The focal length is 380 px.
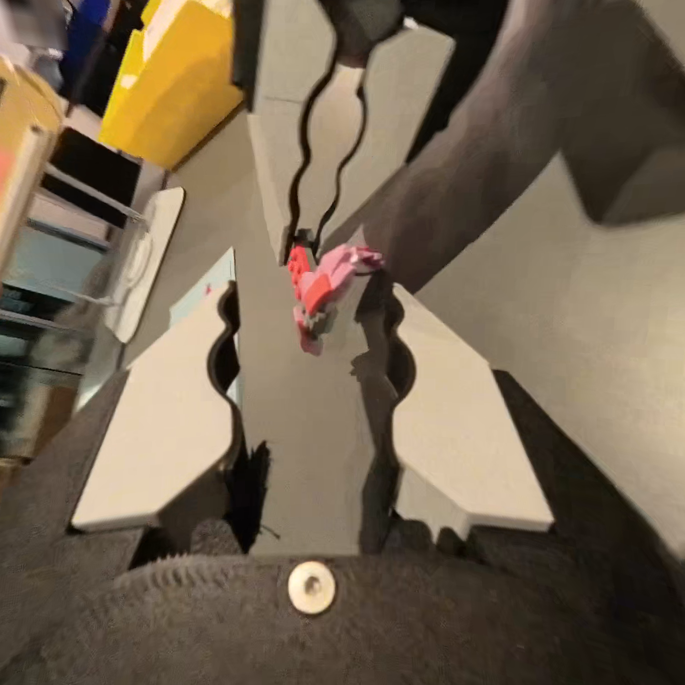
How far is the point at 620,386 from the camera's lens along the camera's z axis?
14.0cm

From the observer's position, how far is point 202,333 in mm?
102

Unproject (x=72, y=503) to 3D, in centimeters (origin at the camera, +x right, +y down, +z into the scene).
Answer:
(-4.5, 2.7, 6.2)

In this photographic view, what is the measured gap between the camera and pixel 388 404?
200mm

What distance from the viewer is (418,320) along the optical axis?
0.370 feet

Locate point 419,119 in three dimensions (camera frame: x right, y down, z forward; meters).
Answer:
(0.028, -0.083, 0.141)

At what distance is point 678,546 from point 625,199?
118mm

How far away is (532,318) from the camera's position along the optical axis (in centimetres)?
16.4

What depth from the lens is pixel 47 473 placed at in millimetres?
66

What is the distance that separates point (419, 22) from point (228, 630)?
0.170m

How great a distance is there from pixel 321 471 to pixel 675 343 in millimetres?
164

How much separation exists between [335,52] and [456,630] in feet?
0.522

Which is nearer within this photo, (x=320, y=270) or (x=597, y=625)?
(x=597, y=625)

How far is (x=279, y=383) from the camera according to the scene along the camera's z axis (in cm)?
26.4

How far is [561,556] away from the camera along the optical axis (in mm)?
61

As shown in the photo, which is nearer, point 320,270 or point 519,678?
point 519,678

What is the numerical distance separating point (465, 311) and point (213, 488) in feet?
0.484

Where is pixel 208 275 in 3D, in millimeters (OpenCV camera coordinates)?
(-139, -69, 380)

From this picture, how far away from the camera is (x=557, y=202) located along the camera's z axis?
6.67 inches
